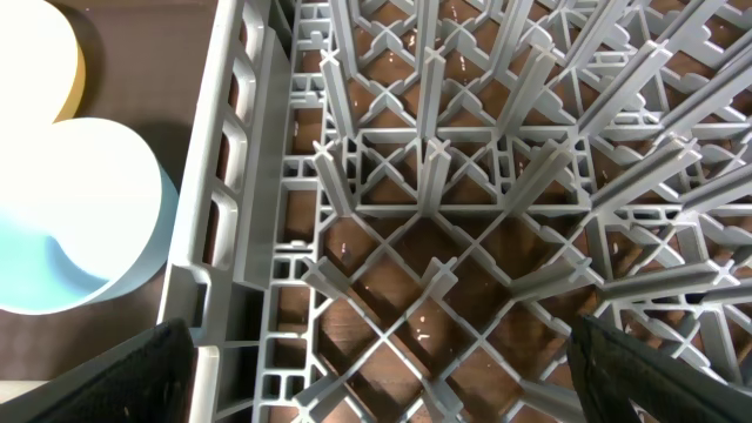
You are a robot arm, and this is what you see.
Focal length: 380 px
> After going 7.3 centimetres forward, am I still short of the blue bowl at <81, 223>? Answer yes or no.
yes
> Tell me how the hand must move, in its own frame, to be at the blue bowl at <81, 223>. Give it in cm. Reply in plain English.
The fingertips will meet the blue bowl at <81, 223> after a gripper-frame move of 20.8 centimetres to the left, 4.9 centimetres down and 16.7 centimetres forward.
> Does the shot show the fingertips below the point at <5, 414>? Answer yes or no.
No.
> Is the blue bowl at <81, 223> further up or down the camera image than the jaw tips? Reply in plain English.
The blue bowl at <81, 223> is further up in the camera image.
